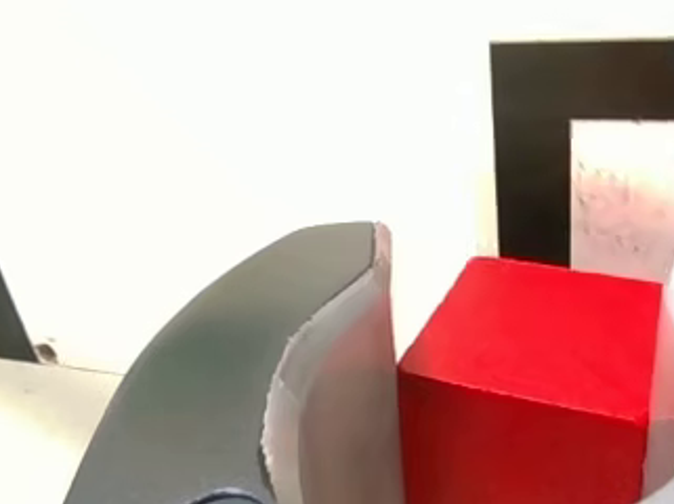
The spot at pixel (x=97, y=122) to the spot at pixel (x=355, y=51), how far (cm)?
Around 8.2 centimetres.
Out of the spot at pixel (x=404, y=93) and the spot at pixel (x=97, y=122), which is closer in?
The spot at pixel (x=404, y=93) is closer.
need distance the spot at pixel (x=320, y=47) to the spot at pixel (x=194, y=11)
(in cm)
I'd say 3.4 centimetres.
Q: distance between the spot at pixel (x=55, y=397) and the spot at pixel (x=404, y=93) (cm)?
Roughly 18.6 centimetres.
Checking: how far is the spot at pixel (x=276, y=139) from my camera right now (cm)?
Close to 21.8 centimetres.
I need to know if the spot at pixel (x=355, y=51) is closer than 47 centimetres to the camera. True or false?
true
Of the two, the spot at pixel (x=320, y=47) and the spot at pixel (x=55, y=397), which one is farther back?
The spot at pixel (x=55, y=397), by depth.
